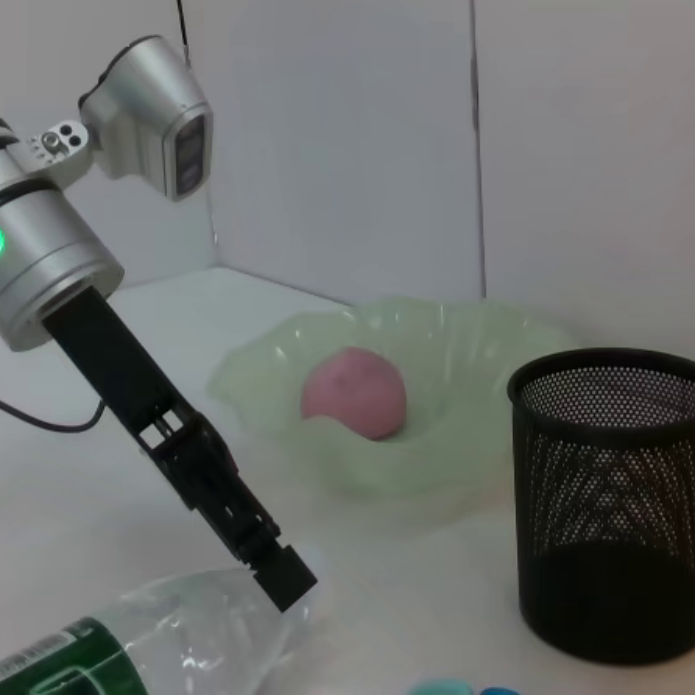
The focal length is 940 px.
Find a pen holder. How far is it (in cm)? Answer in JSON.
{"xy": [617, 493], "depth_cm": 34.9}
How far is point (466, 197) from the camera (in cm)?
67.4
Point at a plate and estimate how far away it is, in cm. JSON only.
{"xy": [454, 446], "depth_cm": 50.3}
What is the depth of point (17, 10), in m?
0.83
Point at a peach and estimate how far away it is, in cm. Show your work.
Position in the image: (356, 391)
Endpoints: (308, 375), (406, 406)
Apparent size = √((406 - 308)² + (406 - 375)²) = 103 px
Physical size ≈ 6.5 cm
Depth = focal length × physical size / apparent size = 940 × 6.5 / 103 = 59.3 cm
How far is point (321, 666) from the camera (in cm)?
38.7
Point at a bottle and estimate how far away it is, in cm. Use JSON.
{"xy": [128, 650], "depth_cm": 34.3}
